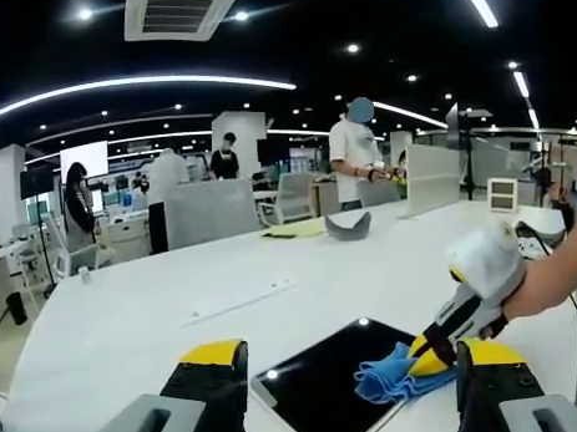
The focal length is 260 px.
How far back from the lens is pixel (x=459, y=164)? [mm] 1527 mm
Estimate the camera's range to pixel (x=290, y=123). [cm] 578 cm
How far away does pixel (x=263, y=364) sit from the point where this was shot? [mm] 333 mm
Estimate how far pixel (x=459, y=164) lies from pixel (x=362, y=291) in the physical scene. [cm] 152 cm
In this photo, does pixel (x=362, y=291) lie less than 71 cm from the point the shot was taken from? Yes
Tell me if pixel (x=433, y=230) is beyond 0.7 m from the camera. Yes
